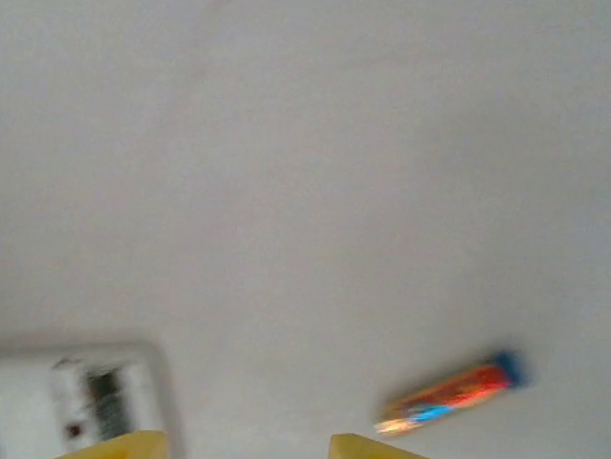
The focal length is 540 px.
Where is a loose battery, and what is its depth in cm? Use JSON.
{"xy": [450, 396], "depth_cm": 15.3}
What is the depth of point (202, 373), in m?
0.189
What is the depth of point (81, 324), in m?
0.205
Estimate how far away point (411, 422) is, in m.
0.160
